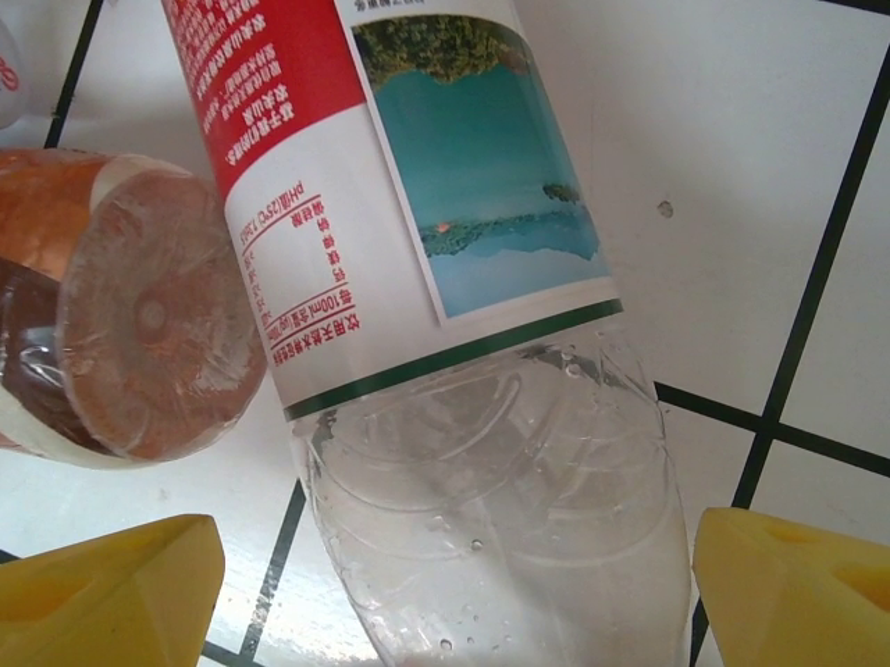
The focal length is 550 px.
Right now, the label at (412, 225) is 54 mm from the gripper tips.
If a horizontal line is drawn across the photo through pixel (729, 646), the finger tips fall above it.
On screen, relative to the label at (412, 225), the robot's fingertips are lower.
